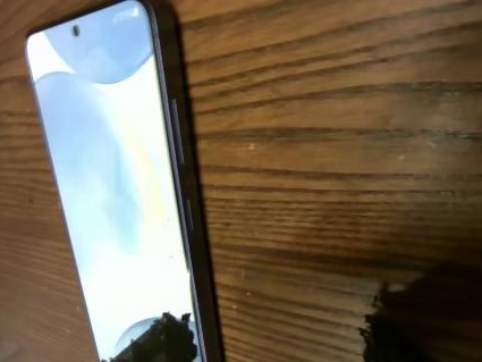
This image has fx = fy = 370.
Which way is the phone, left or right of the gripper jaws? left
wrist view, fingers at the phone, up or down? up
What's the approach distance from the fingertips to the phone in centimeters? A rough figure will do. 5 cm
